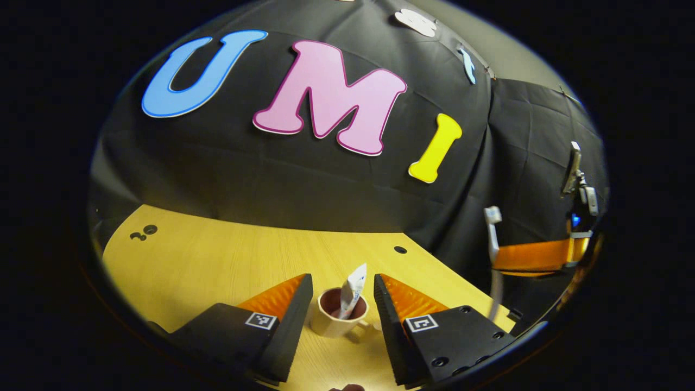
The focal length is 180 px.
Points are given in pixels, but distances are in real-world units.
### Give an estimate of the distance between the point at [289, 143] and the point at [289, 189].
14.3 cm.

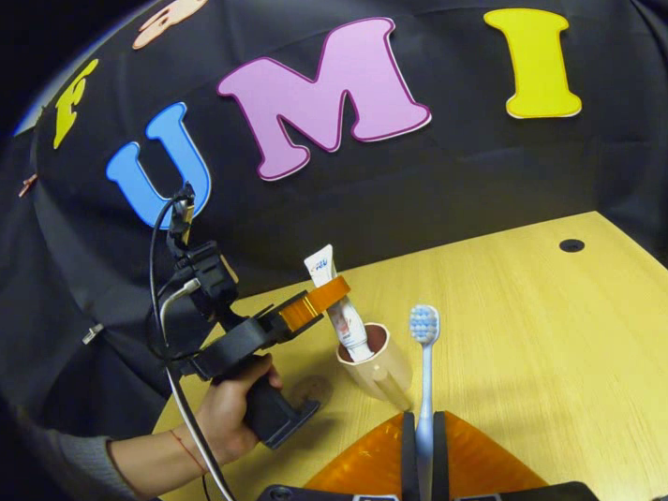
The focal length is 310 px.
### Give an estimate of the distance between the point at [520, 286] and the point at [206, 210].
71.8 cm.

